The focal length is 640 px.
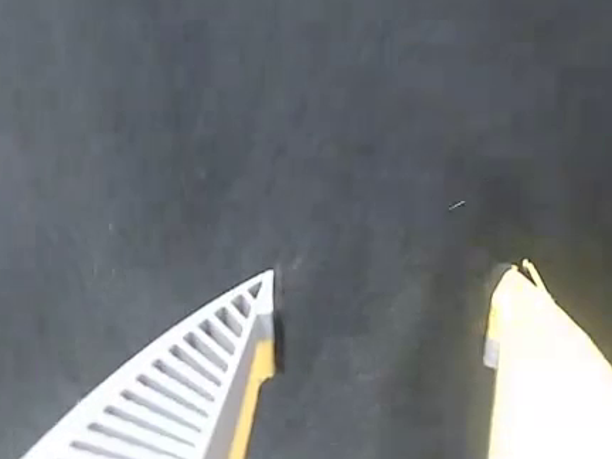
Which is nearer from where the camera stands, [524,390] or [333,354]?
[524,390]

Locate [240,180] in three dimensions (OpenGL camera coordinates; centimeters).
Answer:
(-2.4, 1.8, -23.6)

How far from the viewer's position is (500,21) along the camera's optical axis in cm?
22.1

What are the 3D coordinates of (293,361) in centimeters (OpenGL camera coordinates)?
(-0.4, -4.7, -22.9)

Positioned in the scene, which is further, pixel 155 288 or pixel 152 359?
pixel 155 288

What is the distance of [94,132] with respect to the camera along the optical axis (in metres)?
0.245

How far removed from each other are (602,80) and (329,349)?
13.3cm

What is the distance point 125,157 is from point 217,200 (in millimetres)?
39

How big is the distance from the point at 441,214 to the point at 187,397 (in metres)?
0.145

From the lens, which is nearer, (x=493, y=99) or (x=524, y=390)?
(x=524, y=390)

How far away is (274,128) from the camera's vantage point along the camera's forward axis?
0.234 m

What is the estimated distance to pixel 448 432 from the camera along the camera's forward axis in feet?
0.718

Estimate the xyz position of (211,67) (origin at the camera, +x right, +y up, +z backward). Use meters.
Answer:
(-0.035, 0.061, -0.238)

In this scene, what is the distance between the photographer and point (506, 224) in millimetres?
219

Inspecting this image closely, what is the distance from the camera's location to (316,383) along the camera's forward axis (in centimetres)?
22.7

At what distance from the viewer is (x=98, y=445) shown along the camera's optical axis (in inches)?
3.43

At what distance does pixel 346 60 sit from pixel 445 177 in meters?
0.056

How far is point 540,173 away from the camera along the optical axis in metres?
0.218

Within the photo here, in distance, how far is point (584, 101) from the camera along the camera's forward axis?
21.7cm

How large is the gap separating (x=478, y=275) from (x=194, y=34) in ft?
0.447
